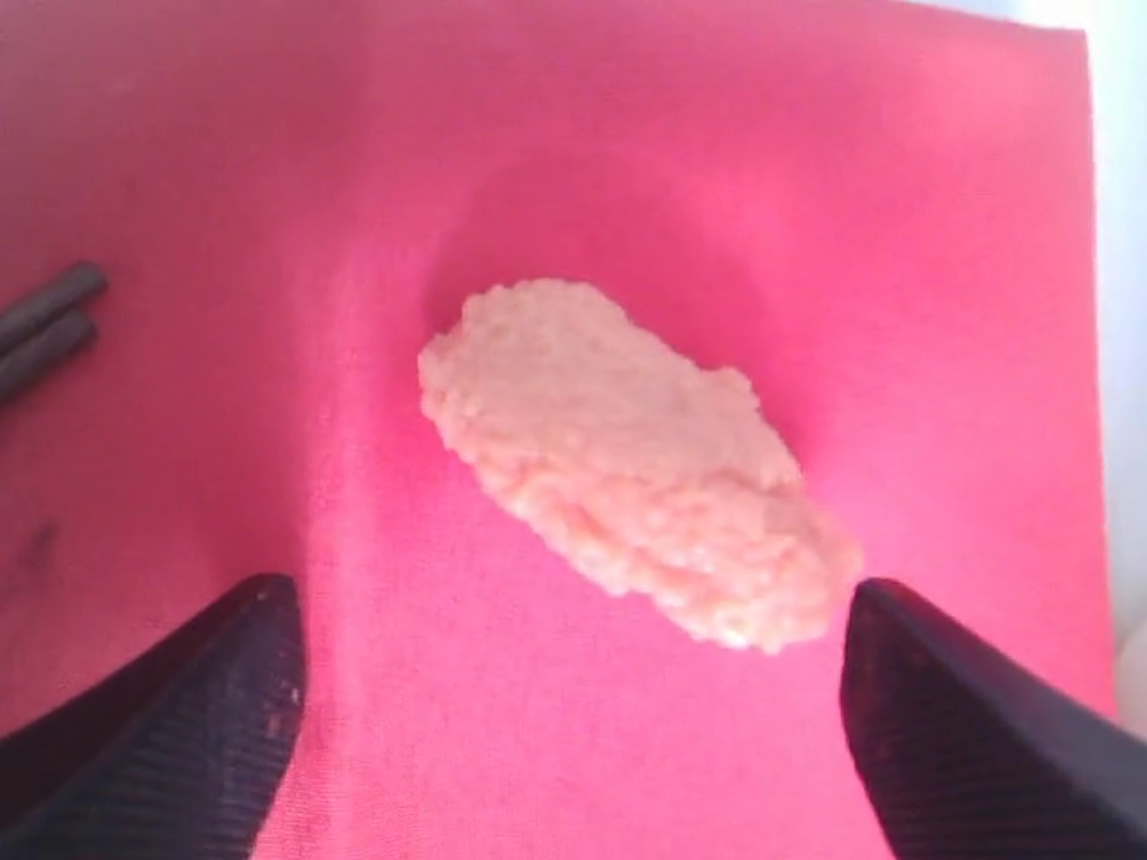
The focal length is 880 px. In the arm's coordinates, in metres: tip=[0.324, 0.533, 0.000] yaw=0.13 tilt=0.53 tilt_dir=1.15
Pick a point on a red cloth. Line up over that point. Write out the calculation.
Red cloth: at (834, 196)
Going straight down, the gripper lands at: (529, 609)
Offset right in the picture: about 0.051 m
Offset up in the picture: about 0.070 m
Picture right, in the arm's axes = (cos(yaw), sin(yaw)) = (cos(0.13), sin(0.13)) = (0.992, 0.130)
Picture up, in the arm's axes = (-sin(yaw), cos(yaw)) = (-0.130, 0.992)
Move = offset right * picture right + offset up * picture up = 0.051 * (0.992, 0.130) + 0.070 * (-0.130, 0.992) = (0.041, 0.076) m
Goal = tip + move = (0.324, 0.533) + (0.041, 0.076) = (0.365, 0.609) m
Length of the move = sqrt(0.041^2 + 0.076^2) = 0.086 m
Already lined up (within 0.02 m)? 0.086 >= 0.02, so no
